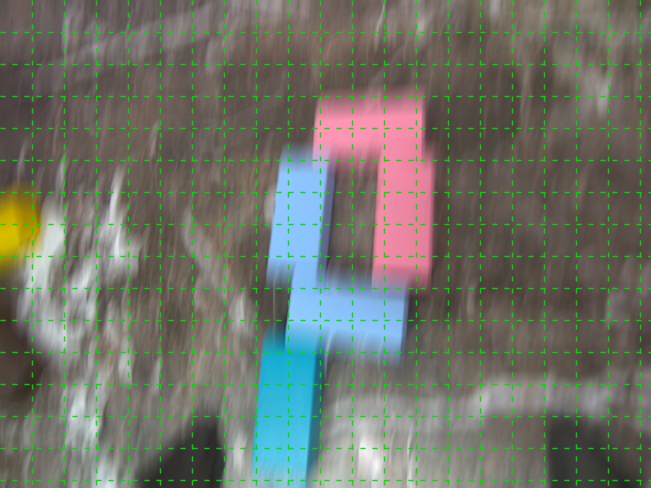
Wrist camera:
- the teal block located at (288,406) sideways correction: Left by 1.9 inches.
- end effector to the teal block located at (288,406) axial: 3.2 inches.
